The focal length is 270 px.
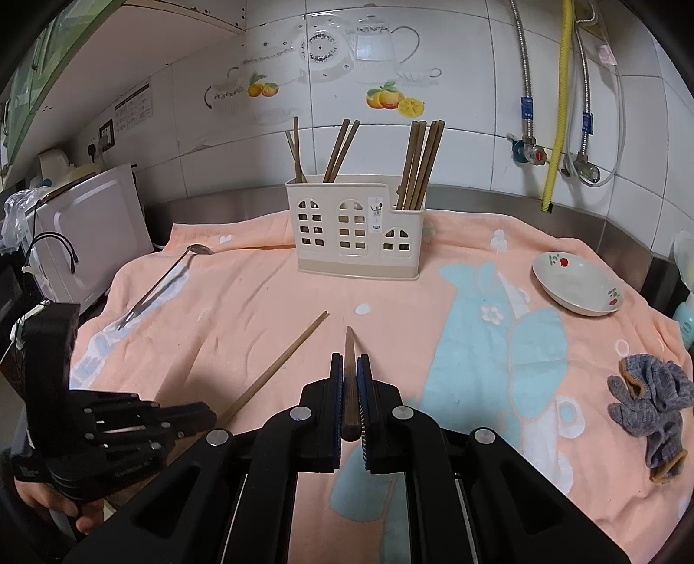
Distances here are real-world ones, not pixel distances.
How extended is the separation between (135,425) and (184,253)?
1.352 feet

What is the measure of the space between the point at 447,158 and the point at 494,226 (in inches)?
5.90

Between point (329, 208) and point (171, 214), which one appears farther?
point (171, 214)

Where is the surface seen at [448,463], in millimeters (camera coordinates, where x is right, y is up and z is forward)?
(24, -40, 51)

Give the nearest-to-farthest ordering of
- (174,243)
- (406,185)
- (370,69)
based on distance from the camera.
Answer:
(406,185) < (370,69) < (174,243)

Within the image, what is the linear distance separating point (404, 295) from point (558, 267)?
31.4cm

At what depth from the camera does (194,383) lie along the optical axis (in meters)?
0.243

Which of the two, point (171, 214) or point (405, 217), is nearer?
point (405, 217)

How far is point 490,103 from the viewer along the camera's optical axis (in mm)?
325

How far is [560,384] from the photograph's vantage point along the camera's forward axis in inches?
8.12

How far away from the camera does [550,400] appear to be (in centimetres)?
19.5

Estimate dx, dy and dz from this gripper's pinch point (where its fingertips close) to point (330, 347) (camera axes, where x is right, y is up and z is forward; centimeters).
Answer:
(-1.8, -2.0, 15.7)

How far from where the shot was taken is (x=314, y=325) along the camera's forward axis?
0.315m

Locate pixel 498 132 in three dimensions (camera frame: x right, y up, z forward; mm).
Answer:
(271, 290, 352)

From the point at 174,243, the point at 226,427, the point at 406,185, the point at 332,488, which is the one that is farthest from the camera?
the point at 174,243

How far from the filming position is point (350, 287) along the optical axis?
37.9 cm

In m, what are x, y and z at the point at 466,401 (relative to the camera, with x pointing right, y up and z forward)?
(0.111, -0.099, 0.215)

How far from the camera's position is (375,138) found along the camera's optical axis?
408 mm

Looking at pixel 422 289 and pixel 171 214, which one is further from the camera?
pixel 171 214

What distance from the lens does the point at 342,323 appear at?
0.318 m

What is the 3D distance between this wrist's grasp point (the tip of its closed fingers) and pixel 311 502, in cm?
12.1

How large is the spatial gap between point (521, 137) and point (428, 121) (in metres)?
0.180

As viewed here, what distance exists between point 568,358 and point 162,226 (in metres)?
0.843

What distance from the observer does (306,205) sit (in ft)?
1.167

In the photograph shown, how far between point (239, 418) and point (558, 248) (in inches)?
22.26

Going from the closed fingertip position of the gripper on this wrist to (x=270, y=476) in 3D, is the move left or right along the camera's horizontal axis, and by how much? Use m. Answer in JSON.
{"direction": "left", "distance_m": 0.018}

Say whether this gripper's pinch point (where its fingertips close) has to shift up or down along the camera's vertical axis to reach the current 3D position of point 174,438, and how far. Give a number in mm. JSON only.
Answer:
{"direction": "down", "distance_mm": 65}
